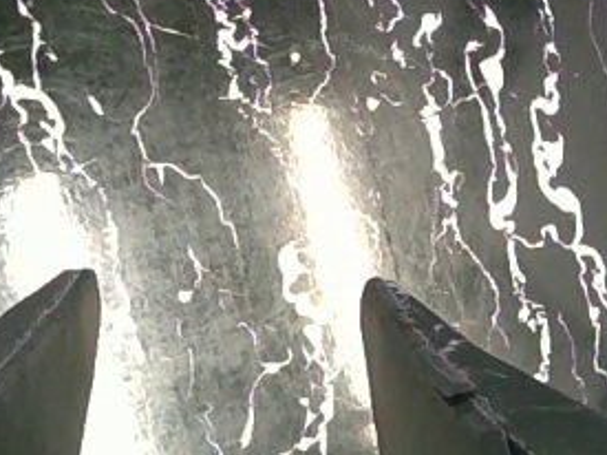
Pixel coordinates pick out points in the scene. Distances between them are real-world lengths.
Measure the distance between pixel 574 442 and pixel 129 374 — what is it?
32.3 centimetres

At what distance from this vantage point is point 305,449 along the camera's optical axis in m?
0.43

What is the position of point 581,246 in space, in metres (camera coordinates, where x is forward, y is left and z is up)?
(0.512, -0.160, -0.010)

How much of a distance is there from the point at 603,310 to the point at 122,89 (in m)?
0.32

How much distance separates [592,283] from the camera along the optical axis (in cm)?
51.7

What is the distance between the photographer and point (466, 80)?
46.6cm

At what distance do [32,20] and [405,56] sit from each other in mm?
191

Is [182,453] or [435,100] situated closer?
[182,453]

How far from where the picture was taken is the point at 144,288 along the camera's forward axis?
0.39m

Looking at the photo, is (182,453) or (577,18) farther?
(577,18)

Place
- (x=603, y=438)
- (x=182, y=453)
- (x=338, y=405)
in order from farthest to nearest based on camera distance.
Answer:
1. (x=338, y=405)
2. (x=182, y=453)
3. (x=603, y=438)

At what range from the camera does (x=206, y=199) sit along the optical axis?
0.40 m

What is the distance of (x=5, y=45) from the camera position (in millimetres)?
349

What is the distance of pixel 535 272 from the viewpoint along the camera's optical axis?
0.49m

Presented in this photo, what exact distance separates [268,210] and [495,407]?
326mm

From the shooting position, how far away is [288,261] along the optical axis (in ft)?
1.37

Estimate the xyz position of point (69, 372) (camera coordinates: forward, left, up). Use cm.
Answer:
(12.7, 3.5, -2.1)

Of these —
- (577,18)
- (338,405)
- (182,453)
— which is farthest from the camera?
(577,18)

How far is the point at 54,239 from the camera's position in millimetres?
364

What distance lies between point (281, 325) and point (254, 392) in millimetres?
34

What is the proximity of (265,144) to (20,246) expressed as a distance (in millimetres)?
124

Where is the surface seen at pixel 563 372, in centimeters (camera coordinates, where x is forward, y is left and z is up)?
(51.0, -14.9, -8.3)

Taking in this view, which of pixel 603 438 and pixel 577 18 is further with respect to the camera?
pixel 577 18
